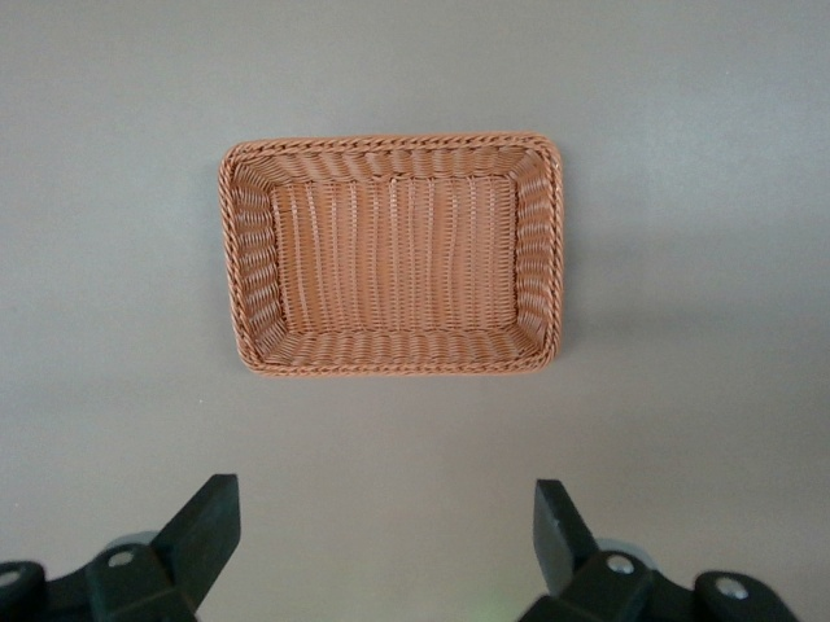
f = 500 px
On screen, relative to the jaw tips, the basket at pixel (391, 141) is higher.
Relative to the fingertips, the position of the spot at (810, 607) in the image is lower.
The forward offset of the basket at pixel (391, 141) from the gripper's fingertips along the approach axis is 35.0cm.
